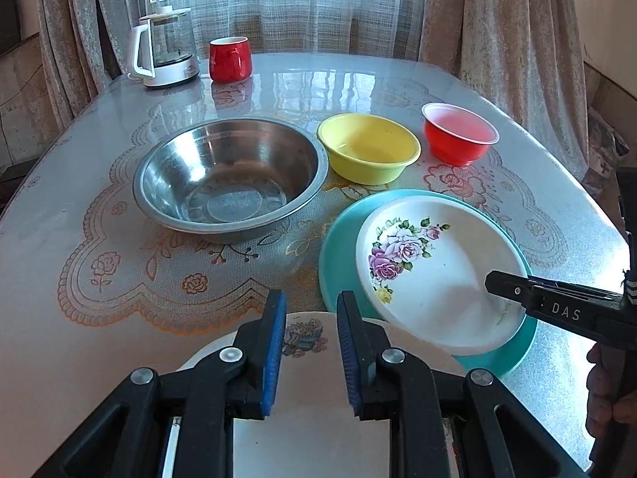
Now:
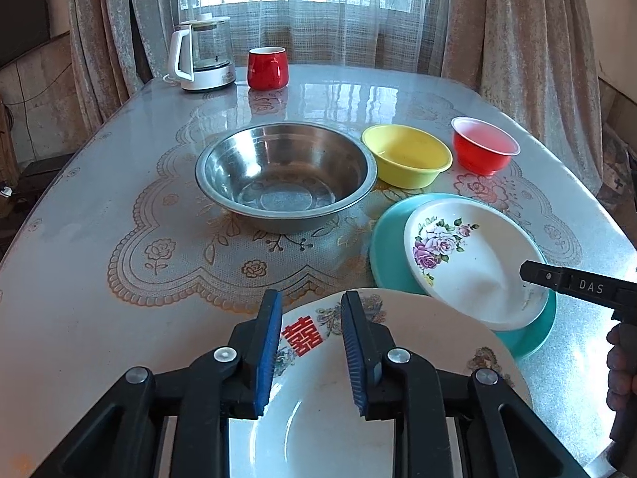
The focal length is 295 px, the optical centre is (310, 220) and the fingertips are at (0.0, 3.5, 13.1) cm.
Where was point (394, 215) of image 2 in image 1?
[350, 218]
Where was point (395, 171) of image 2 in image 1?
[354, 167]
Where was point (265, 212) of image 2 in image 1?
[199, 226]
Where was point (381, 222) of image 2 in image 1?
[334, 226]
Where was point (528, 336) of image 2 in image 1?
[502, 356]
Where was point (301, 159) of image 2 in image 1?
[250, 158]
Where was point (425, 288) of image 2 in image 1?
[377, 307]
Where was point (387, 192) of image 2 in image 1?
[347, 190]
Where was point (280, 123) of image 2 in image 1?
[226, 120]
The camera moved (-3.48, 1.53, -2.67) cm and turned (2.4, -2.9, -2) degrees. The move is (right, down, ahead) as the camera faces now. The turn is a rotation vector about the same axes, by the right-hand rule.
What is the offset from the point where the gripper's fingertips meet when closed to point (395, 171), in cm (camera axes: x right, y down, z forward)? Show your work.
Same point in image 1: (354, 167)
Lens distortion: too large to triangulate
Depth ≈ 31.6 cm
Right of the camera ≈ 9.5 cm
Down from the camera ≈ -5.5 cm
From the fingertips = (right, down, depth) − fingertips = (9.5, -5.5, 31.6) − (0.0, 3.5, 13.1) = (9.5, -9.0, 18.5) cm
If I closed now, would that point be between the fingertips? no
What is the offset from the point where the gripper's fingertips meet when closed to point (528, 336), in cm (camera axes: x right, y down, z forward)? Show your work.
Same point in image 1: (502, 356)
Lens distortion: noticeable, but triangulation still works here
Without the rotation = (502, 356) rotated by (-2.4, 2.9, 2) degrees = (523, 384)
Parallax in y = 384 − 336 = 48 px
Pixels from centre = 384 − 220 = 164 px
Depth = (focal length × move down − pixels from centre × move ahead) ÷ parallax = (295 × 1.53 − 164 × (-2.67)) ÷ 48 = (451.35 − (-437.88)) ÷ 48 = 889.23 ÷ 48 = 18.5 cm
Right of the camera ≈ 18.5 cm
Down from the camera ≈ 9.8 cm
From the fingertips = (right, down, depth) − fingertips = (18.5, 9.8, 18.5) − (0.0, 3.5, 13.1) = (18.5, 6.3, 5.4) cm
If I closed now, would that point be between the fingertips? no
